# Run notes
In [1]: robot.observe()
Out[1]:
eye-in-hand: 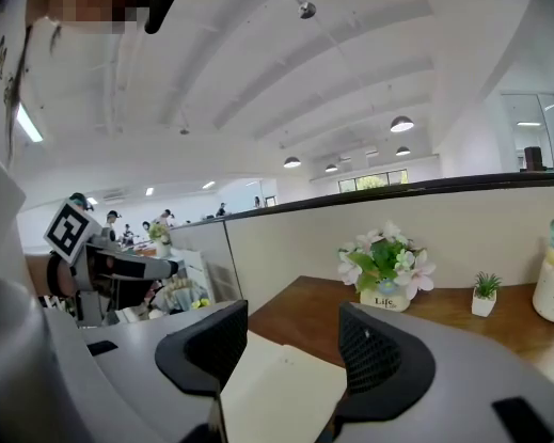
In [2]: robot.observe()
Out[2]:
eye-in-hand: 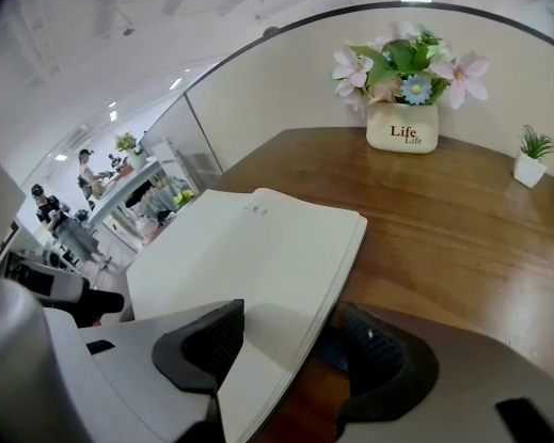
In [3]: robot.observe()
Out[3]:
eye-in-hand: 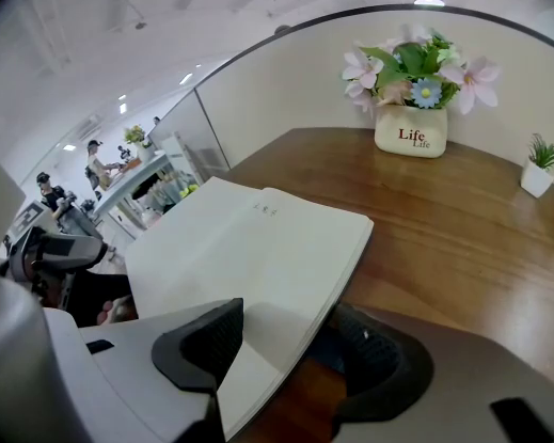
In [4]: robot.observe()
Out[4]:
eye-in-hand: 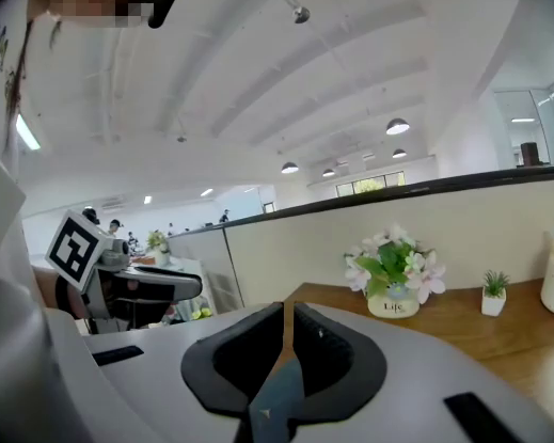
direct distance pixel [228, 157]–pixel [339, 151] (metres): 3.88
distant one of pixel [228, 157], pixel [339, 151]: pixel [339, 151]
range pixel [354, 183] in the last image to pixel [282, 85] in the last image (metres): 4.00
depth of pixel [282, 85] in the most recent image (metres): 2.82
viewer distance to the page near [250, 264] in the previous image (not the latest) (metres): 0.14
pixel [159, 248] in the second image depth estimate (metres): 0.21
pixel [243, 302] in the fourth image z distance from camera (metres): 0.93
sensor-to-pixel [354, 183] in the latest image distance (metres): 5.35
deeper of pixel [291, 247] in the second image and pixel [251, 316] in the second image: pixel [291, 247] in the second image
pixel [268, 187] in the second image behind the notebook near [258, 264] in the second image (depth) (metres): 0.11
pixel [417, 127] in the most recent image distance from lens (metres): 3.46
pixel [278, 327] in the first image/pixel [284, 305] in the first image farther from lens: pixel [284, 305] in the first image
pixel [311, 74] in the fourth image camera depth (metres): 2.52
